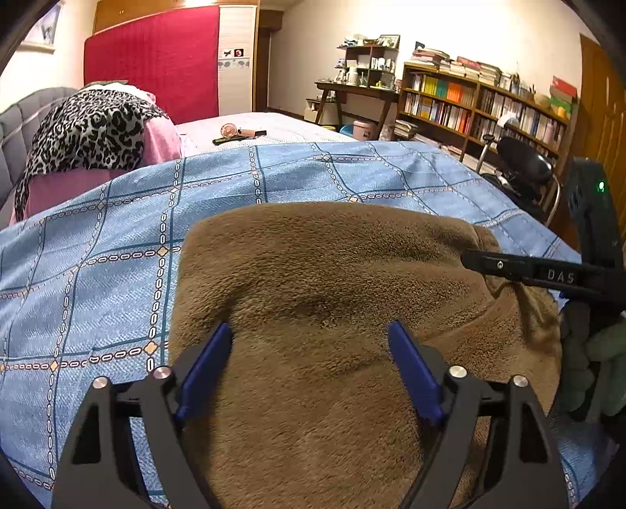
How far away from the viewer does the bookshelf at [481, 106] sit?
~1272 millimeters
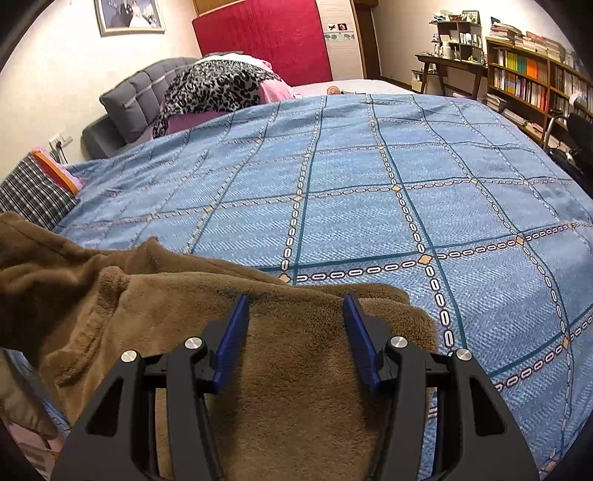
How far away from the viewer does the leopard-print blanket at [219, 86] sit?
~831 millimeters
